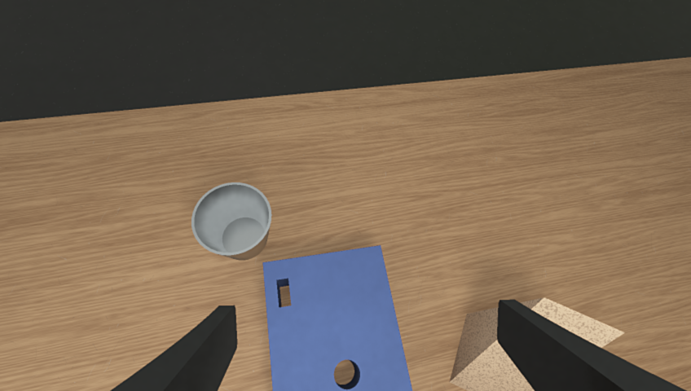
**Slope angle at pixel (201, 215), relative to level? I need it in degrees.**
80°.

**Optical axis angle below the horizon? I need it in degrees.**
65°.

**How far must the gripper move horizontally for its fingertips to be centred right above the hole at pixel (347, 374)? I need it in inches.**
1.6 inches.

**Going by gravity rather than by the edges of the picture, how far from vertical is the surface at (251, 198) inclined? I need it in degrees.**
10°.

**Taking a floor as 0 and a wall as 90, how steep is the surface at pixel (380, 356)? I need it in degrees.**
0°.

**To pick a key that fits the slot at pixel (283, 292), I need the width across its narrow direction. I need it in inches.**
0.6 inches.

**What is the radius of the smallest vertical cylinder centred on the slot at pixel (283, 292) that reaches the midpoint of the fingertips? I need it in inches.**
2.9 inches.

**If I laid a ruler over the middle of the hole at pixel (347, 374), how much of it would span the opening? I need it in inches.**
1.1 inches.

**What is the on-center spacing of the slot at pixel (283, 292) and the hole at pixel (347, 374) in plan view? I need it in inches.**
4.5 inches.

